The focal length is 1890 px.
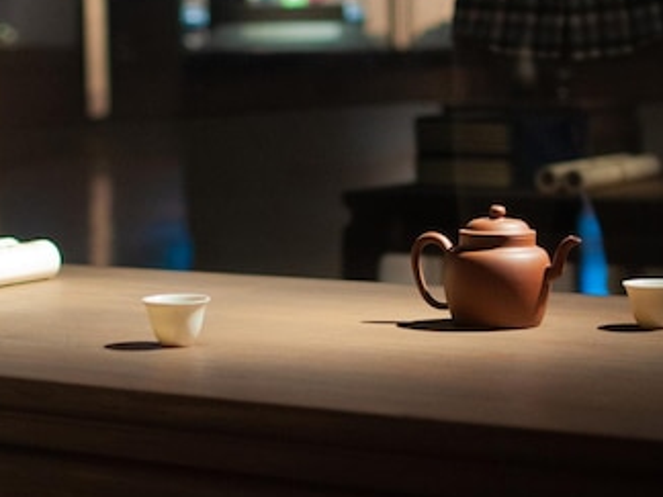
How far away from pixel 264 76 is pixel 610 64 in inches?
29.2

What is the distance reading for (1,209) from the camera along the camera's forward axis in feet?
14.4

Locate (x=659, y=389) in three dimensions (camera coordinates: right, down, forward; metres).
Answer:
(0.29, 0.12, 1.65)

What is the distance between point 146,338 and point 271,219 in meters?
2.16

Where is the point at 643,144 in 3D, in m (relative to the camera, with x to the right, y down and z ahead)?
(0.59, -0.20, 3.59)

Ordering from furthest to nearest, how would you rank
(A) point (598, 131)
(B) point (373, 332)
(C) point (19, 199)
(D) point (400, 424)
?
(C) point (19, 199) > (A) point (598, 131) > (B) point (373, 332) > (D) point (400, 424)

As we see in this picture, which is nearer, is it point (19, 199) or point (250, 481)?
point (250, 481)

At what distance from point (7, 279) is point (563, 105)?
1597 mm

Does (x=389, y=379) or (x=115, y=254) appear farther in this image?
(x=115, y=254)

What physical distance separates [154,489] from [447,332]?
0.47m

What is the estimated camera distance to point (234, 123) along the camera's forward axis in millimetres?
4087

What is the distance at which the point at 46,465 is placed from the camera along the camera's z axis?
5.67ft

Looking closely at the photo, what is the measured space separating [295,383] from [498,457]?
262mm

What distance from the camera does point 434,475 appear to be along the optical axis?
5.01ft

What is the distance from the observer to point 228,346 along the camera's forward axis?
6.30 ft

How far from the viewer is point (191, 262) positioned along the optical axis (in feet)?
14.1

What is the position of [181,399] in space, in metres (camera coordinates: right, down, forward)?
(-0.13, 0.13, 1.63)

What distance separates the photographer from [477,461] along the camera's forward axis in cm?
151

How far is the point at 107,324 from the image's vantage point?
2.10 m

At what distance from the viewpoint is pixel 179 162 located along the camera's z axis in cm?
419

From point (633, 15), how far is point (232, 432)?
226cm

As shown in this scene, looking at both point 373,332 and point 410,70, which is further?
point 410,70

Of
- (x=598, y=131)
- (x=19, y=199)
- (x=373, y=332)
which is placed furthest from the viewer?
(x=19, y=199)
